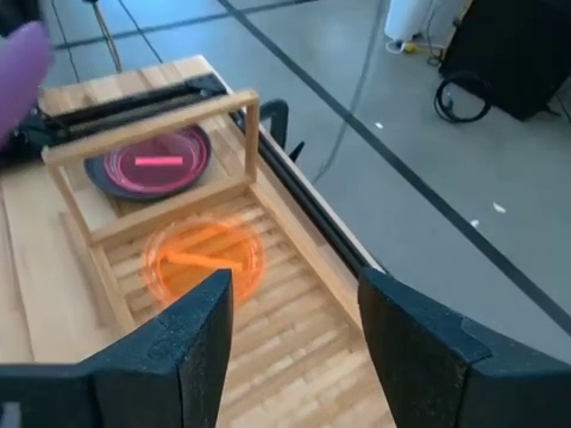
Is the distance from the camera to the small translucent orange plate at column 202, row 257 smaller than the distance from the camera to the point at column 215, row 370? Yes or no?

No

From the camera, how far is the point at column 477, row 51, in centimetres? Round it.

232 centimetres, roughly.

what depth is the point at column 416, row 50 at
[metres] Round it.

The camera is 2.83 metres from the point at column 416, row 50.

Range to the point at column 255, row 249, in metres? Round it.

It's about 0.53 metres away.

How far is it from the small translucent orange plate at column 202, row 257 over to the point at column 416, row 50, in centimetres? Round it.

The distance is about 283 centimetres.

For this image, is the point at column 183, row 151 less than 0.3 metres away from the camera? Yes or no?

No

